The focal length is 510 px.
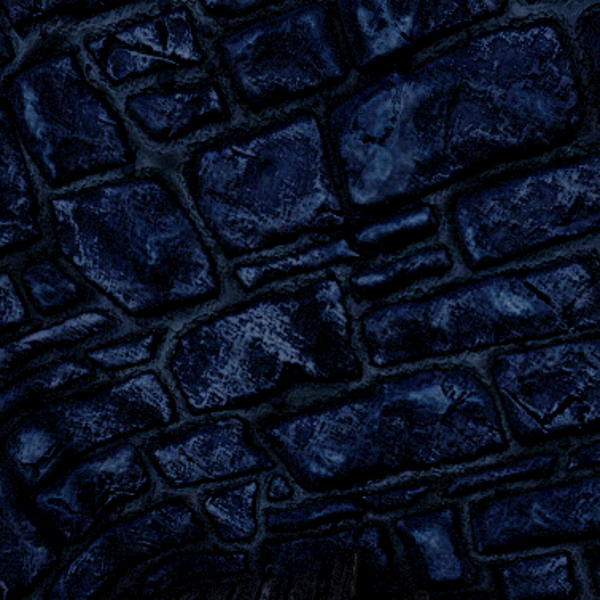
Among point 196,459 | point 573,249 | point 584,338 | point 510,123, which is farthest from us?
point 196,459

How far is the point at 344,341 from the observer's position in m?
2.80

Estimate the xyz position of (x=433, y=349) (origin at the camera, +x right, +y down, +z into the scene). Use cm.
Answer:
(72, 25, 271)

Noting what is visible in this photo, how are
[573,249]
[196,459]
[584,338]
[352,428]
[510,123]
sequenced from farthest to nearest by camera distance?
[196,459] > [352,428] > [584,338] > [573,249] > [510,123]

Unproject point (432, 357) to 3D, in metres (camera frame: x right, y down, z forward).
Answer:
(0.72, 0.30, 2.73)

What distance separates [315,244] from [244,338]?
0.69 meters

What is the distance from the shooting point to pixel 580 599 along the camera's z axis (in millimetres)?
3108

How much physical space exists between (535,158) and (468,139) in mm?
324

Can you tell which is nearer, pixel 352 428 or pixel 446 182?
pixel 446 182

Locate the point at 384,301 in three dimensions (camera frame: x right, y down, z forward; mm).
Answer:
(454, -1, 2669)

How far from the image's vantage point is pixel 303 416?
303cm

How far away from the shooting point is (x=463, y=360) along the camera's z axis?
2.70m

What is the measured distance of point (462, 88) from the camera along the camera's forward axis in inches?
86.7

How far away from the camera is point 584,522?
9.55ft

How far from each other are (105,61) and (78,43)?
0.16 meters

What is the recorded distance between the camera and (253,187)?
258 cm

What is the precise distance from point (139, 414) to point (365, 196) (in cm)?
192

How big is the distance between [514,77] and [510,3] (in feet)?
1.02

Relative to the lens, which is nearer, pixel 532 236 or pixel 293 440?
pixel 532 236

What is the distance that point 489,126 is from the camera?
2.24 meters

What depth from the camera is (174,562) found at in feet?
11.9

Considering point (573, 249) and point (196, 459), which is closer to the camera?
point (573, 249)

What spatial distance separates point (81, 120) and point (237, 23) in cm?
97
